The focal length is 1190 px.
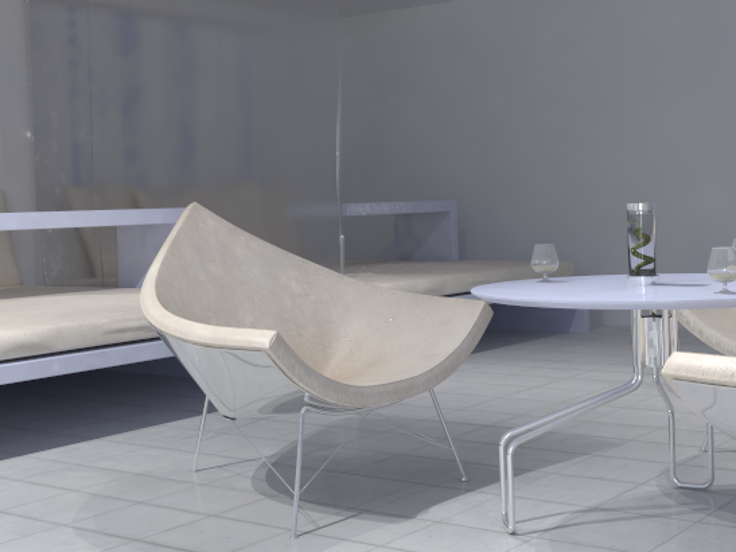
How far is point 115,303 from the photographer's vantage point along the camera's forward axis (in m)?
4.34

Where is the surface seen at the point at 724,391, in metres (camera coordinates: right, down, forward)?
(0.57, 0.18, 1.93)

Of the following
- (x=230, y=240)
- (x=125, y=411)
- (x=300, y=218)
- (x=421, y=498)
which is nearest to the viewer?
(x=421, y=498)

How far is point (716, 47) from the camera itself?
6.46 meters

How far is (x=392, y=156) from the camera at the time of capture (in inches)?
306

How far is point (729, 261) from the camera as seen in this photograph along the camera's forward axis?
2.39 metres

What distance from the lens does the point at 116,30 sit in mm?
5535

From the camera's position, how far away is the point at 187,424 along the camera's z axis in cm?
413

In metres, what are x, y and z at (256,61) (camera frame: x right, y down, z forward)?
(-0.47, -0.91, 5.01)

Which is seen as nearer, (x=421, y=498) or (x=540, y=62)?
(x=421, y=498)

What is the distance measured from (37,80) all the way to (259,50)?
58.3 inches

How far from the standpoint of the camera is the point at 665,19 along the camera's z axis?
6620 mm

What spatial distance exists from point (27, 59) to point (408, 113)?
8.65 ft

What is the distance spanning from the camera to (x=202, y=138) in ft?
17.2

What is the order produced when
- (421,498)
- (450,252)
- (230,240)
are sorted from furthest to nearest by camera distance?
1. (450,252)
2. (230,240)
3. (421,498)

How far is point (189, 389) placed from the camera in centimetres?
494

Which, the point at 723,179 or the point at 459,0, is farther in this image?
the point at 459,0

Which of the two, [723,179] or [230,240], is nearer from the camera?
[230,240]

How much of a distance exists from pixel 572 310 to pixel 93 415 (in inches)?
122

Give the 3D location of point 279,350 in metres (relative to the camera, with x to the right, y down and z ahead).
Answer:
(-0.19, 0.16, 2.59)

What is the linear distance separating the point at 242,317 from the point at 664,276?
43.5 inches

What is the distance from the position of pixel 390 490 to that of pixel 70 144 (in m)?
3.29

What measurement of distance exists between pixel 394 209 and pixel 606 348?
4.55 ft
